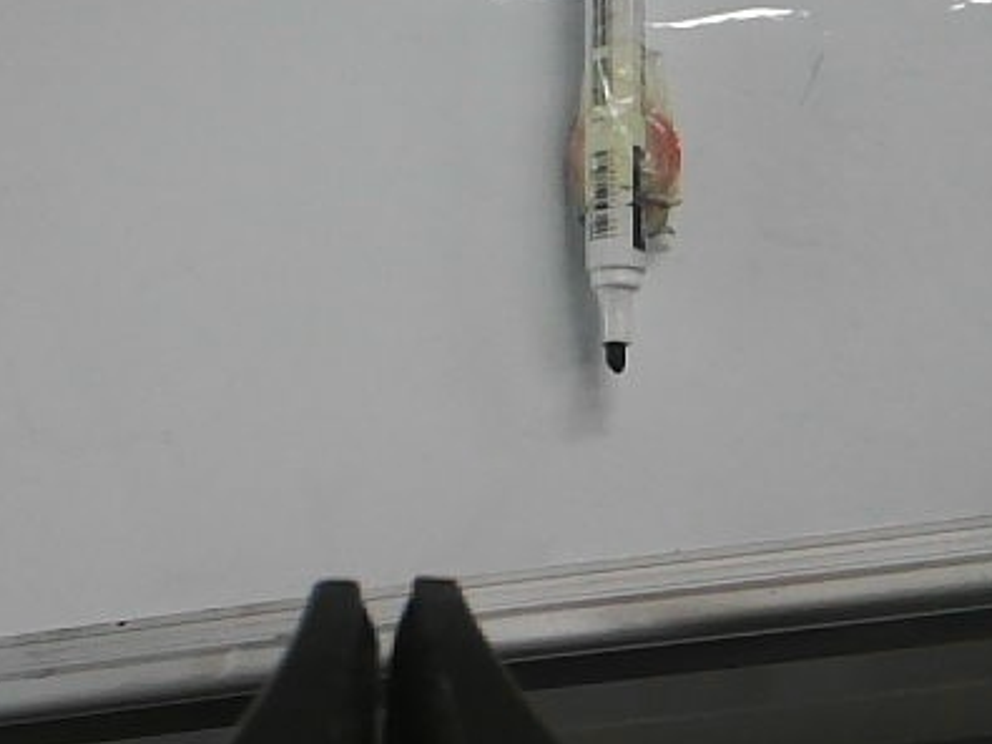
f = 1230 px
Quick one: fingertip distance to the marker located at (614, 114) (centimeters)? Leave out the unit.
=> 22.9
